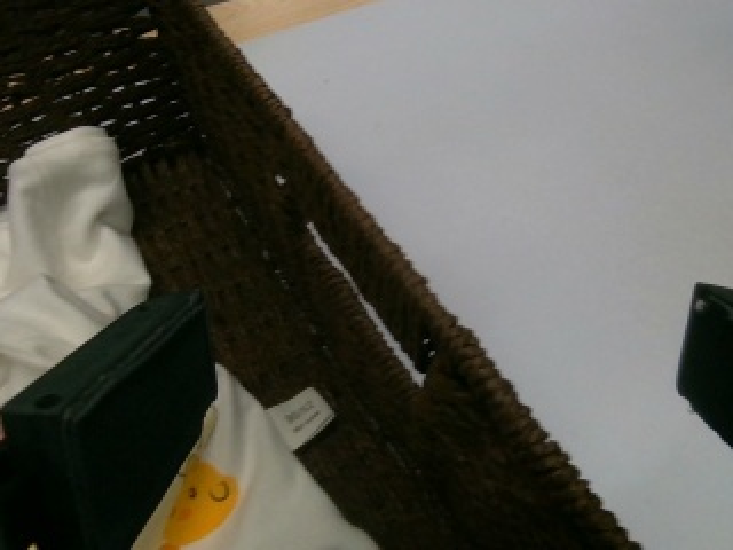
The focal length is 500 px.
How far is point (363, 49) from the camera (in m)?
0.385
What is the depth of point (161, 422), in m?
0.072
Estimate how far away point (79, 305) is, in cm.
19.3
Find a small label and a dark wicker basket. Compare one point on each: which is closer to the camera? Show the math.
Small label: pixel (301, 418), depth ≈ 21.2 cm
Dark wicker basket: pixel (438, 466), depth ≈ 17.0 cm
Compare the depths: 17.0 < 21.2
Closer to the camera: dark wicker basket
